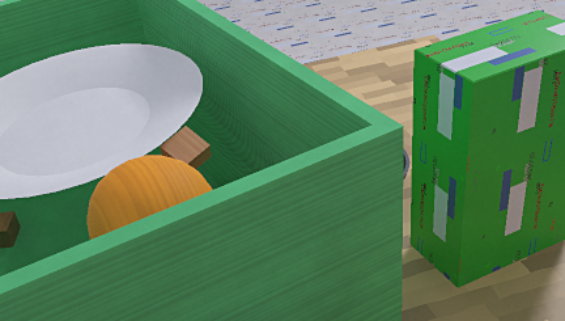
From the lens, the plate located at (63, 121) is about 514 mm away.
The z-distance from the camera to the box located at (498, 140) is 444 mm.
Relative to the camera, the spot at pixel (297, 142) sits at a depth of 455 mm.
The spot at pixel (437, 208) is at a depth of 490 mm.
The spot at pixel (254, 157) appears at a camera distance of 532 mm.
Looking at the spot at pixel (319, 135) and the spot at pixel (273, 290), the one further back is the spot at pixel (319, 135).
